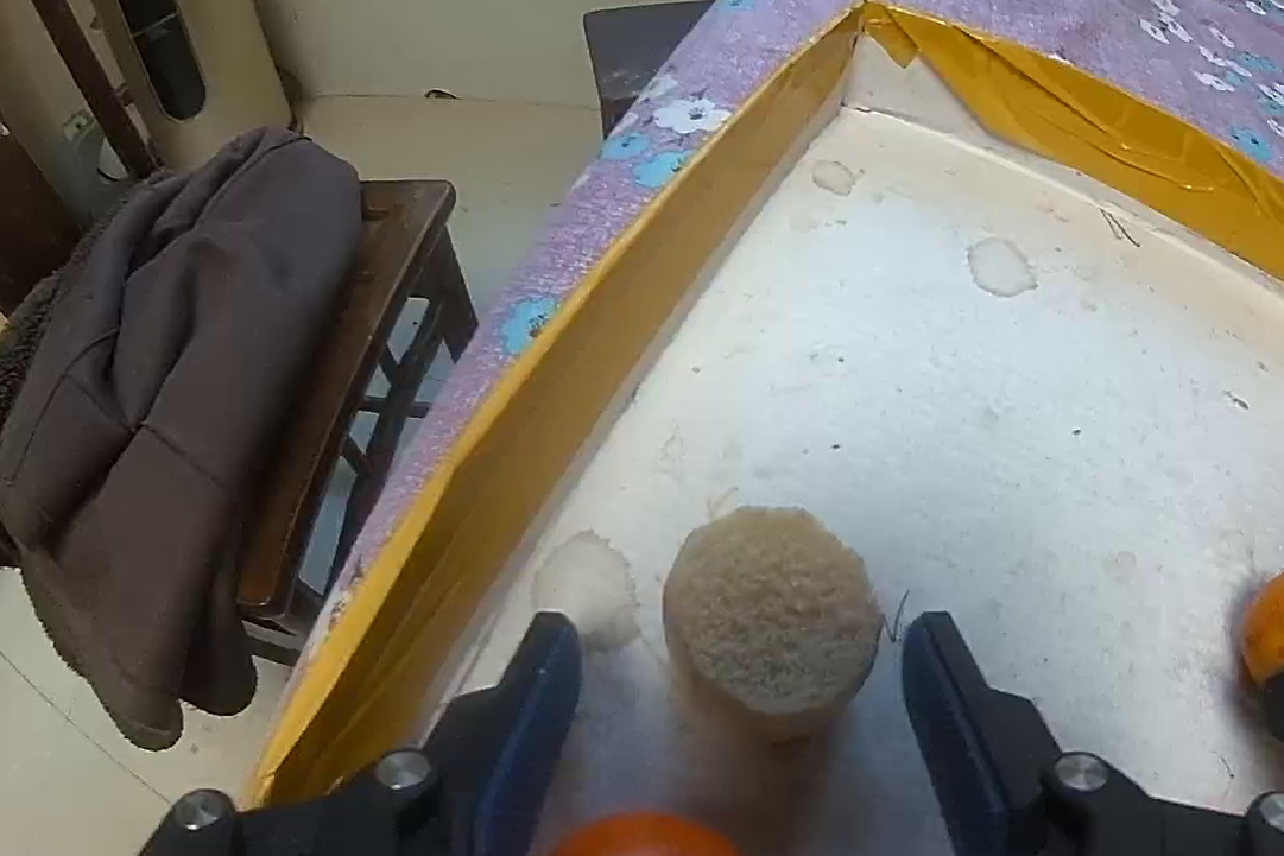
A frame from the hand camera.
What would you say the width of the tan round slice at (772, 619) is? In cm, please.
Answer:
3.6
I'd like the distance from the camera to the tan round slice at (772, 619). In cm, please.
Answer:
11.1
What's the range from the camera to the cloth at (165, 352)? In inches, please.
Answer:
16.3
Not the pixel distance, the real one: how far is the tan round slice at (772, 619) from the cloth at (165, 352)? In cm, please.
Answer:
53.2
